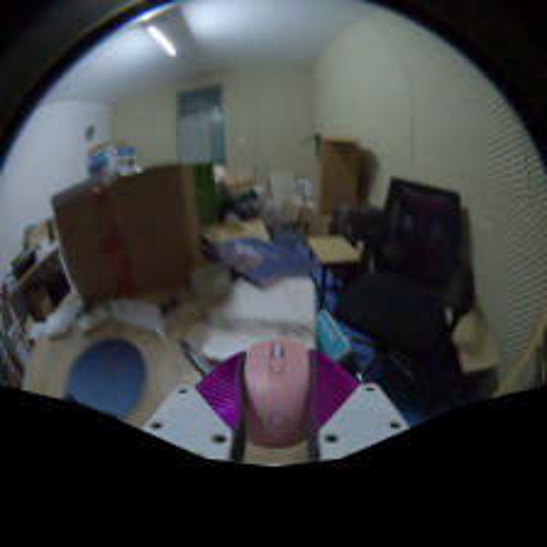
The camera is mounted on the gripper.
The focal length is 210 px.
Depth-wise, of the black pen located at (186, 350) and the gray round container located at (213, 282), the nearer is the black pen.
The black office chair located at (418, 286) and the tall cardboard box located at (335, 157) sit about 138.3 cm from each other.
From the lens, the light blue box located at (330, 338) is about 107.7 cm away.
